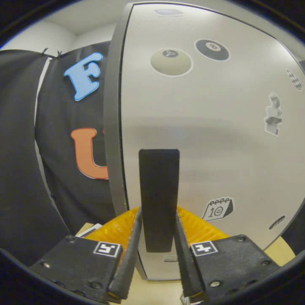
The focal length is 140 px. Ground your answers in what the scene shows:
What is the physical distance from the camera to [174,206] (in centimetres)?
11.1

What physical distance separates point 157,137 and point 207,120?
0.179ft

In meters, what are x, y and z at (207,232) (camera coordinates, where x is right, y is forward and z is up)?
(0.041, 0.079, -0.067)

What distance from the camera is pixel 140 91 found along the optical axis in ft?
0.422

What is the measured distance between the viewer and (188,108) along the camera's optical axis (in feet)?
0.419

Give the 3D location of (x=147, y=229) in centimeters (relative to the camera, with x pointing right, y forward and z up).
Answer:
(-0.5, 11.6, -8.6)

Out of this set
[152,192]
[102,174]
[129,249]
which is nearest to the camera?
[129,249]

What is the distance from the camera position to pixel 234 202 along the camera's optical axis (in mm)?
142

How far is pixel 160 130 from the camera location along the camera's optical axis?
0.440ft

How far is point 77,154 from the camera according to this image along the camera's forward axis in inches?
26.29

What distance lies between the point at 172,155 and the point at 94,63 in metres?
0.914

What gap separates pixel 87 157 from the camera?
65.9 cm

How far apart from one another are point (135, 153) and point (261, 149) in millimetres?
146

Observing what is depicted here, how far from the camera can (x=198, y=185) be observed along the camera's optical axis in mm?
141

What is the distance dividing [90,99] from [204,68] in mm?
725

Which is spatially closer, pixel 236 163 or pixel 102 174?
pixel 236 163

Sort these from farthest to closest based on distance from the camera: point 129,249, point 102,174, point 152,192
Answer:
point 102,174
point 152,192
point 129,249

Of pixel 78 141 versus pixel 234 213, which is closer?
pixel 234 213

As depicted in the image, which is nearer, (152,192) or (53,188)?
(152,192)

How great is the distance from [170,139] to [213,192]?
84 millimetres

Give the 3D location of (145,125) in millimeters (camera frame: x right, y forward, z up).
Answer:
(-7, 134, 31)

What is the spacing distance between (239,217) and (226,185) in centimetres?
7.0

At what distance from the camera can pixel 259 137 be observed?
0.125m
